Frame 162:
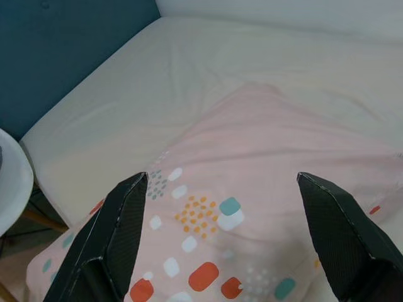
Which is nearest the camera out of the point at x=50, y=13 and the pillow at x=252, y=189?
the pillow at x=252, y=189
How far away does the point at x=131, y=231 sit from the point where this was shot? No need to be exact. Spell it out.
nine centimetres
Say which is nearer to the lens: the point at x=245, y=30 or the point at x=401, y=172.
the point at x=401, y=172
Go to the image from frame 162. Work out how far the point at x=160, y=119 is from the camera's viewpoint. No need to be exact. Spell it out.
seventy-nine centimetres
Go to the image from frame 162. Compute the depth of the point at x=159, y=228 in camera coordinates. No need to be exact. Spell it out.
thirty-one centimetres
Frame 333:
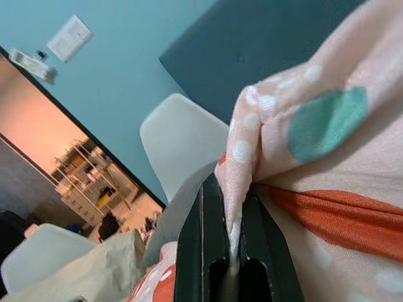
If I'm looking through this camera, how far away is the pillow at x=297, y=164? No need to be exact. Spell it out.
nine centimetres
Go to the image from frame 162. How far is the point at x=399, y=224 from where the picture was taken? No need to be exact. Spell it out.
thirty-seven centimetres
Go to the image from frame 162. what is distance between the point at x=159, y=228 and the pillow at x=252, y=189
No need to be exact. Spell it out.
twelve centimetres
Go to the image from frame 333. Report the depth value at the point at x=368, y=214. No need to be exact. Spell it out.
eight centimetres
